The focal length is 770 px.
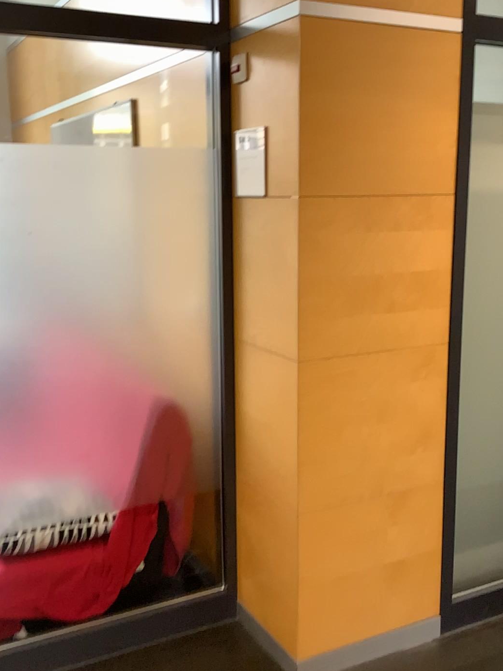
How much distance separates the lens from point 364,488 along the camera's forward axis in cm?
256

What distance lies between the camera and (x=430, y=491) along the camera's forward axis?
8.92 feet

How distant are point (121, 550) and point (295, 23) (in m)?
1.87

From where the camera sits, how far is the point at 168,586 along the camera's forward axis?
9.63 ft

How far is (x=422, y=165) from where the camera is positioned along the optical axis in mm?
2465

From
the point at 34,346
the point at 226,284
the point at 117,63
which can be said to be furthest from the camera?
the point at 117,63

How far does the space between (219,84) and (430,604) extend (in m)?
1.97

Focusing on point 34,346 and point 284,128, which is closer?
point 284,128

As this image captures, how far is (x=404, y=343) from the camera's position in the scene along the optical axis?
2.55 m

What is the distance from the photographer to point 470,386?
114 inches

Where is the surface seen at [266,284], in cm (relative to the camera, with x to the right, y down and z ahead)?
(5, -16, 248)

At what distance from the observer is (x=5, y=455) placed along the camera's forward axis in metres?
2.48

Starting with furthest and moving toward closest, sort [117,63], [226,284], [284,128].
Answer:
[117,63]
[226,284]
[284,128]

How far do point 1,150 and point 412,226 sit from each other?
1.30 metres

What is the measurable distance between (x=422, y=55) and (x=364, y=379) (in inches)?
40.6

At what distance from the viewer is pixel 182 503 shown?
114 inches

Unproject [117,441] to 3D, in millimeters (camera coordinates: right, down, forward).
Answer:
(-461, 364, 2671)

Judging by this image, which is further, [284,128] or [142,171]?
[142,171]

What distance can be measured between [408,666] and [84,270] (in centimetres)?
171

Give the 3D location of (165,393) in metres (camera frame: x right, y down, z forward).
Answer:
(-0.31, 0.21, 2.72)

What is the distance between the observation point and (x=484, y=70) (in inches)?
111

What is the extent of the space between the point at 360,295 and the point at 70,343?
0.95 m

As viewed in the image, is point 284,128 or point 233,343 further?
point 233,343
